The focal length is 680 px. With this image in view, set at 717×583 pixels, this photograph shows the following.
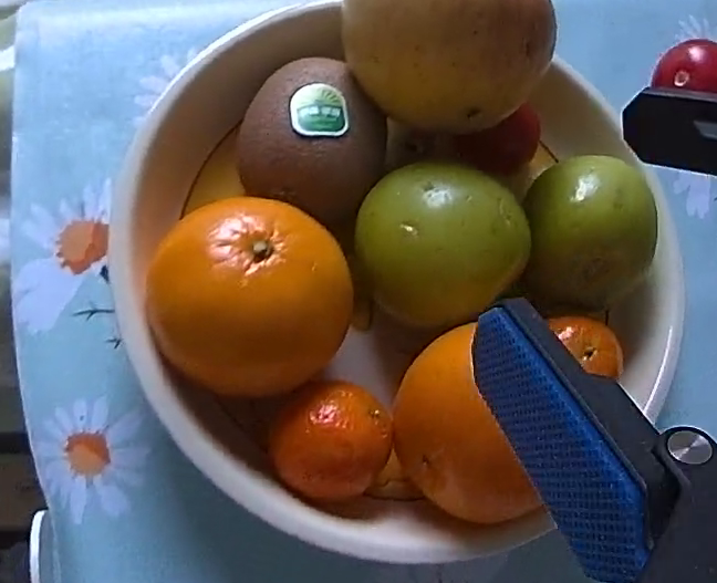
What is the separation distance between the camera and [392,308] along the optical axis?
204mm

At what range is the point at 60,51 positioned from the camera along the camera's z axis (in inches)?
9.60

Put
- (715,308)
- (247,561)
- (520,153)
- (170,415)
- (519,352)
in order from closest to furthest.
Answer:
1. (519,352)
2. (170,415)
3. (247,561)
4. (520,153)
5. (715,308)

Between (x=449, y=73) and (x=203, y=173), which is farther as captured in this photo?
(x=203, y=173)

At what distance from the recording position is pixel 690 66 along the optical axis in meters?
0.156

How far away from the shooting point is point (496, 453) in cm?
17.3

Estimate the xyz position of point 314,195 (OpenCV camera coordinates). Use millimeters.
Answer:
(-14, -30, 209)

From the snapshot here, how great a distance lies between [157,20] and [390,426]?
191 millimetres

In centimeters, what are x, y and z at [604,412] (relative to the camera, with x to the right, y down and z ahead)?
(3.5, 1.9, 9.2)

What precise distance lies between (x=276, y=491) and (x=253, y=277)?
6.1cm

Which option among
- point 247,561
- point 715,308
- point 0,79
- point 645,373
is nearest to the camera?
point 247,561

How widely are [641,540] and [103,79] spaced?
24.4cm

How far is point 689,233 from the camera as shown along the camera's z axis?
0.289 metres

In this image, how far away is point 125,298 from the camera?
0.603 ft

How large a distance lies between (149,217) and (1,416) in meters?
0.264

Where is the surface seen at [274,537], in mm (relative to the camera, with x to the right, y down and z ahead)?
(-22, 79, 207)

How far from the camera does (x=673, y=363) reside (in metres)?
0.221

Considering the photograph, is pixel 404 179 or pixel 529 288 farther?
pixel 529 288

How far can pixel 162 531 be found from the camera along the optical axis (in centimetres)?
19.8

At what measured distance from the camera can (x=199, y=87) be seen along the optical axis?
0.216m

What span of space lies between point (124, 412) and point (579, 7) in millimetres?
287

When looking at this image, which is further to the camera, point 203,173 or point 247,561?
point 203,173

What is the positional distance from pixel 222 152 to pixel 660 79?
0.149 meters
